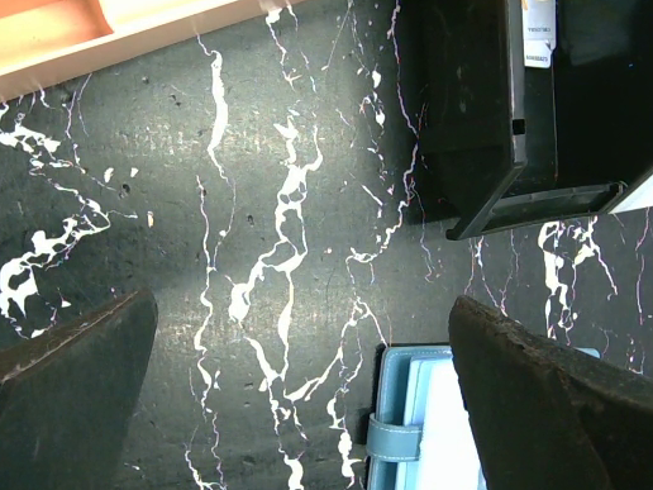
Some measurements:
the point at (395, 388) depth value	0.297 m.
sensor-to-point at (273, 386) distance	0.276 m.
the point at (298, 383) depth estimate	0.282 m.
farther item, the point at (652, 272) vs the point at (422, 279)	The point at (652, 272).
the point at (224, 418) range from camera	0.267 m.
